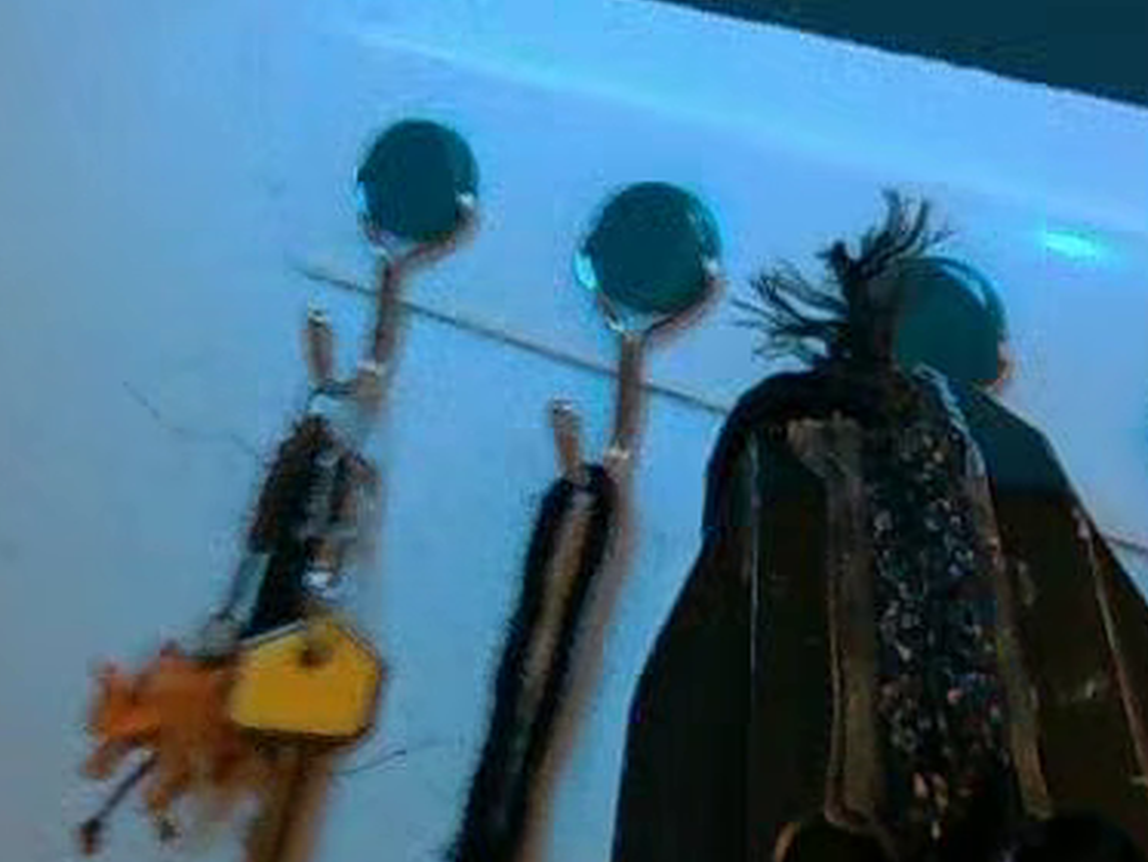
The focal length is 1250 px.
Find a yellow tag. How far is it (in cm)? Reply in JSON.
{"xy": [297, 681], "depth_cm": 17.0}
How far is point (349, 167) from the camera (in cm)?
19.5
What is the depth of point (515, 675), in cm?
16.0
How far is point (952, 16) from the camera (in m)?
0.165
